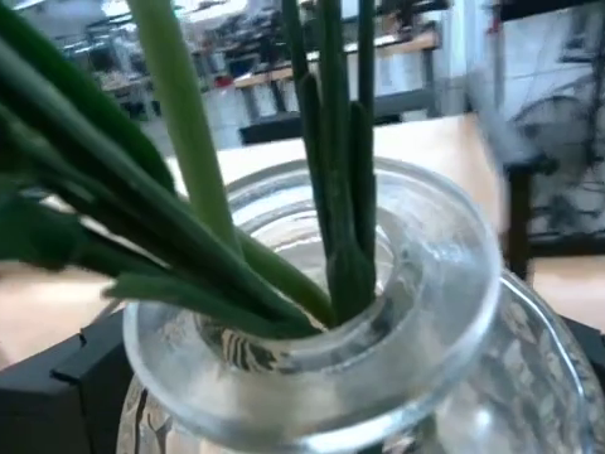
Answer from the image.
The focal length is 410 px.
Point column 526, row 197 or point column 600, row 423, which one's closer?
A. point column 526, row 197 B. point column 600, row 423
B. point column 600, row 423

Is point column 594, row 401 set back farther from the camera than point column 551, row 38?
A. No B. Yes
A. No

Report the depth value at point column 81, row 386.
A. 1.3 inches B. 4.1 inches C. 0.7 inches D. 2.3 inches
D. 2.3 inches

